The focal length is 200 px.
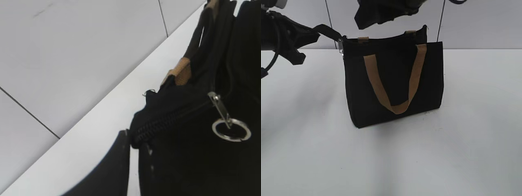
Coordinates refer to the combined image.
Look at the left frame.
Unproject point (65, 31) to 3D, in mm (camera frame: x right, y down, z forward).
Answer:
(-117, -108, 358)

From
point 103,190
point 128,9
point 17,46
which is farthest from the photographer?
point 128,9

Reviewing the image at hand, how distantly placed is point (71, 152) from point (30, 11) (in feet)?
0.831

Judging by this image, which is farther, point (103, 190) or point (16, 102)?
point (16, 102)

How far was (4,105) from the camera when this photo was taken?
1.119 feet

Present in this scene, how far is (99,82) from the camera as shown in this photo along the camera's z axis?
45.7 cm

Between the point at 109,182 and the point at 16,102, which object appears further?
the point at 16,102

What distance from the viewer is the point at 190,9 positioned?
0.555m

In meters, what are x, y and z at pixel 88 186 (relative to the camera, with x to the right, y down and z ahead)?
(-0.014, 0.031, 0.066)

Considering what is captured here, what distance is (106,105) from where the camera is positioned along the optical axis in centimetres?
42.7

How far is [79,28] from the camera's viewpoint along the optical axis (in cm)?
37.2

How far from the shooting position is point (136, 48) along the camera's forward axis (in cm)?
49.2

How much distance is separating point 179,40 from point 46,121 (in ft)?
1.110

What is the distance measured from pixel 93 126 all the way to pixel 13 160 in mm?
164

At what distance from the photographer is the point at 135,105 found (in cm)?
39.9

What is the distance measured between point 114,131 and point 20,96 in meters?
0.177

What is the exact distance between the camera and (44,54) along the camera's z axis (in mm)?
348

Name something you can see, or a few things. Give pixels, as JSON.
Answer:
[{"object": "zipper tape", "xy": [134, 141]}]
